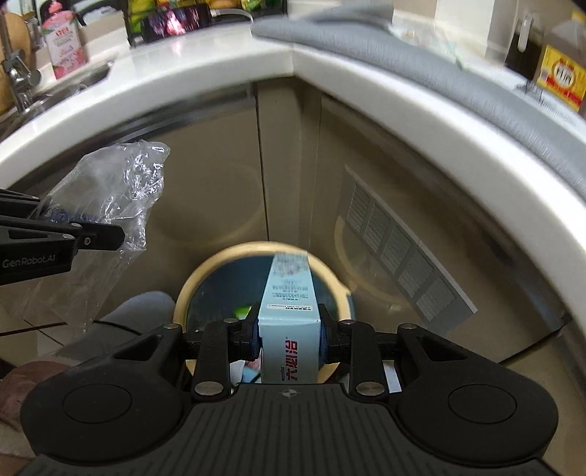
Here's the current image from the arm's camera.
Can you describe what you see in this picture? My gripper is holding a light blue and white carton above a round, cream-rimmed bin on the floor, beneath a white countertop with grey cabinets, while another robot arm at the left holds a clear plastic bag.
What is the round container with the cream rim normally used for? Holding rubbish
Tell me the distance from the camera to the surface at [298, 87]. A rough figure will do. Around 34 cm.
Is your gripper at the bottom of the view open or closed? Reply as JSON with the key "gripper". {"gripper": "closed"}
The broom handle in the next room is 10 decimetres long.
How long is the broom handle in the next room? The broom handle is 10 decimetres long.
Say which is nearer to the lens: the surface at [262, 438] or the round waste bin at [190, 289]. The surface at [262, 438].
